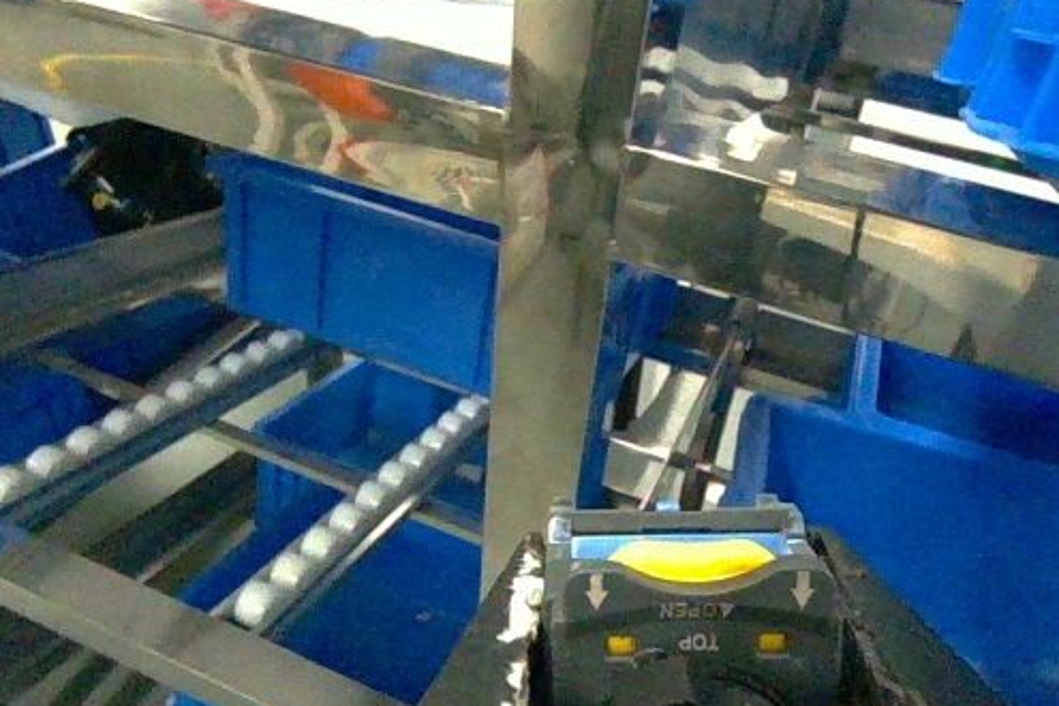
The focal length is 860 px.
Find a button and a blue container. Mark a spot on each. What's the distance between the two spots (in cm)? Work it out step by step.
Button: pixel (670, 561), depth ~ 8.6 cm
Blue container: pixel (379, 279), depth ~ 86.6 cm
Difference in the image plane ~ 25.4 cm
Depth difference = 86.6 - 8.6 = 78.0 cm
Straight-line distance = sqrt(difference in the image plane**2 + depth difference**2) = sqrt(25.4**2 + 78.0**2) = 82.0 cm
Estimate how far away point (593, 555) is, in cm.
8.6
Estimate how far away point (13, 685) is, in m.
1.00
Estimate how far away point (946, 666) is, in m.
0.07
